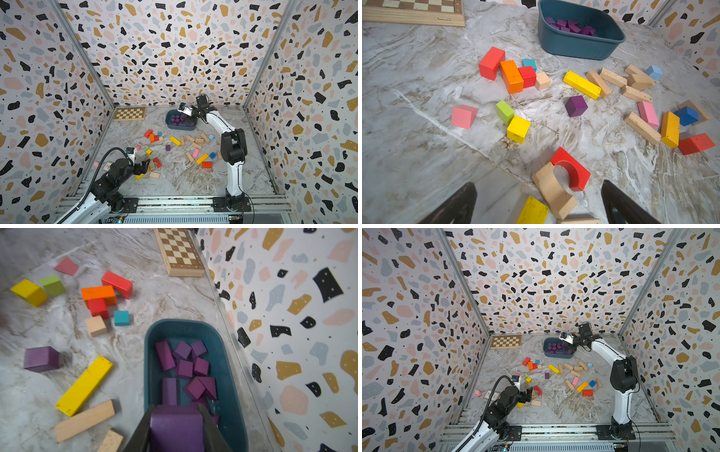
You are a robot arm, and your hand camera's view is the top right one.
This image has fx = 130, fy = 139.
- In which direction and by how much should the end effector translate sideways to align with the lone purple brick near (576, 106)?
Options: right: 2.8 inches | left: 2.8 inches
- right: 2.8 inches
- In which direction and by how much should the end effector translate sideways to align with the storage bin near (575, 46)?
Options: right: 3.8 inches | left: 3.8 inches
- right: 3.8 inches
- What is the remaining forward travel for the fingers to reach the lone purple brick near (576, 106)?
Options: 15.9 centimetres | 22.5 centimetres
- 15.9 centimetres
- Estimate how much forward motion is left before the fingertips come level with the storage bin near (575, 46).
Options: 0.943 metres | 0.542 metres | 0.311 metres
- 0.311 metres
